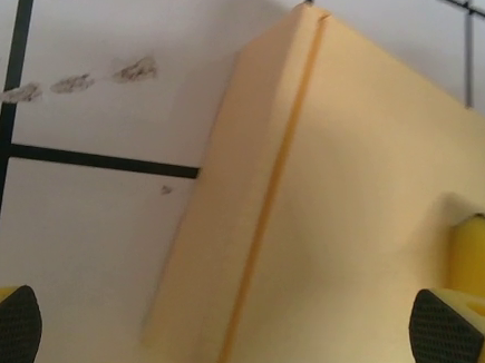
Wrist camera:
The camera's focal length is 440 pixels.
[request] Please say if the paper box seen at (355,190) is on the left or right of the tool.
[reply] Right, no doubt.
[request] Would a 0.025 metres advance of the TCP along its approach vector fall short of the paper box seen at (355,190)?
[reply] yes
